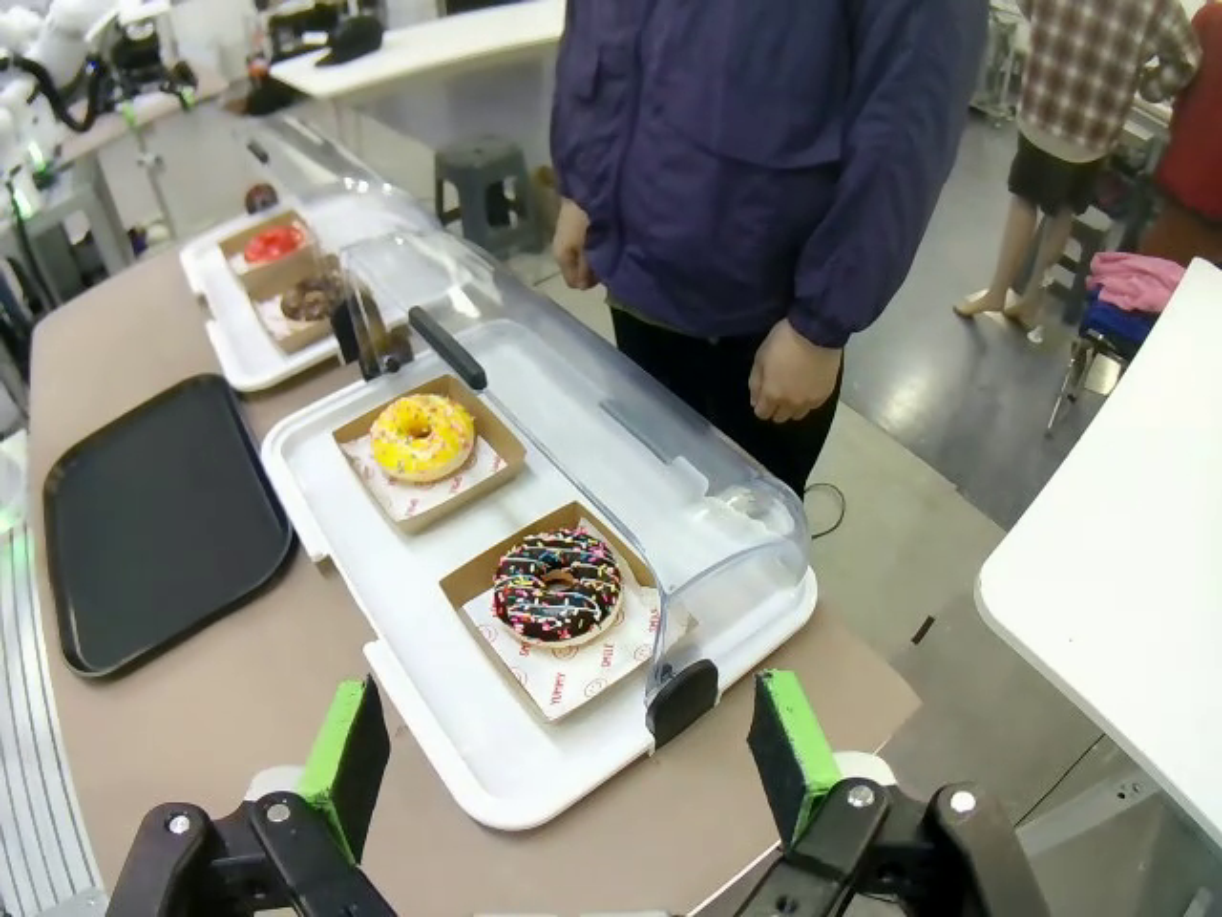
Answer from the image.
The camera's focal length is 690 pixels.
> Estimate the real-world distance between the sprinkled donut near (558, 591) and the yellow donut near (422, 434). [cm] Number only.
22.4
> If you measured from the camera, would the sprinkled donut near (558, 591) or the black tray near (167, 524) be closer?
sprinkled donut
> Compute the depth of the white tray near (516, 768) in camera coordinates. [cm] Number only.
42.9
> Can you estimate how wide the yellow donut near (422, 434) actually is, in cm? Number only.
9.4
